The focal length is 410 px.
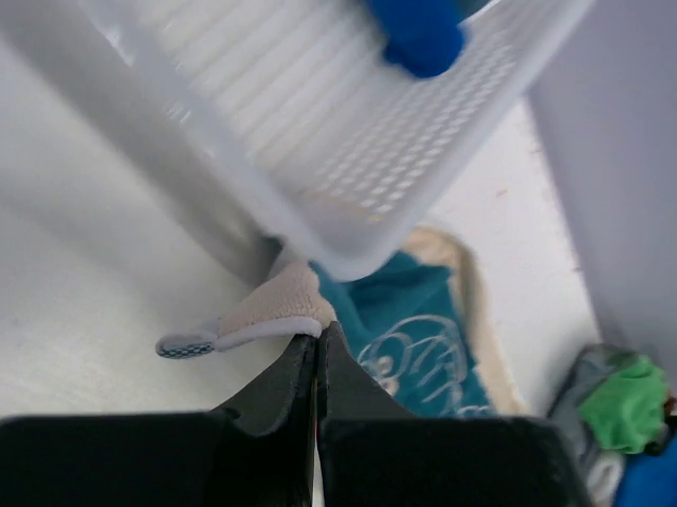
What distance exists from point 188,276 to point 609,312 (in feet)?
2.291

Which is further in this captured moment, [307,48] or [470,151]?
[307,48]

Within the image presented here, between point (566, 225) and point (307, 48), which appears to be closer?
point (307, 48)

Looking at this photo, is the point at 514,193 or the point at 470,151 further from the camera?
the point at 514,193

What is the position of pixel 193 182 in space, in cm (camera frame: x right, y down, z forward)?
(-9.9, -4.9, 26.7)

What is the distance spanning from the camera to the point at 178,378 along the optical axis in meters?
0.287

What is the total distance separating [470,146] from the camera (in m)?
0.263

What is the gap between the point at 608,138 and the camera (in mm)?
456

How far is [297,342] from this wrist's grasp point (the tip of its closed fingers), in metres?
0.029

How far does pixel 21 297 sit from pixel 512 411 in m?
0.588

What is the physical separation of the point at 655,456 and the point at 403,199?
0.582m

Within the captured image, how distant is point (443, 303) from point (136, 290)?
29.2cm

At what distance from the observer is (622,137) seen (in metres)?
0.445

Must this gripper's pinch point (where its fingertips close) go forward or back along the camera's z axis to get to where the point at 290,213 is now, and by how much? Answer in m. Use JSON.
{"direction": "forward", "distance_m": 0.053}

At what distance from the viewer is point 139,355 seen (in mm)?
268

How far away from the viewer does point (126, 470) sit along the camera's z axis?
0.101 ft

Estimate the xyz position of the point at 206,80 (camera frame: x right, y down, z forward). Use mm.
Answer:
(-87, -111, 258)

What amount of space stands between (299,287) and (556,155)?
0.484 m

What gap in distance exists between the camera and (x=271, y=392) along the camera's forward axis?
0.277 feet

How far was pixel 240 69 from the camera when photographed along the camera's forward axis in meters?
0.269

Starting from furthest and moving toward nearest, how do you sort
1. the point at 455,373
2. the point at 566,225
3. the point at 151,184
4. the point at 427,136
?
the point at 566,225, the point at 455,373, the point at 427,136, the point at 151,184

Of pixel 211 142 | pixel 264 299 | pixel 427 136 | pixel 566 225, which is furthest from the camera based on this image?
pixel 566 225

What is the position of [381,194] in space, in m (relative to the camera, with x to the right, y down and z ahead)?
(0.023, -0.039, 0.260)

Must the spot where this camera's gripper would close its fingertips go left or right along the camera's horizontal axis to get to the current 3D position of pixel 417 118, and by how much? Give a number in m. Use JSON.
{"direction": "right", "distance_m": 0.059}

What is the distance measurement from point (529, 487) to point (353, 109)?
32.4cm

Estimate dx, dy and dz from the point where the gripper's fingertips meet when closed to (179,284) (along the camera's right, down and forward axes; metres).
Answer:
(-0.103, -0.006, 0.126)

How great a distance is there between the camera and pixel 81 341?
0.246 m
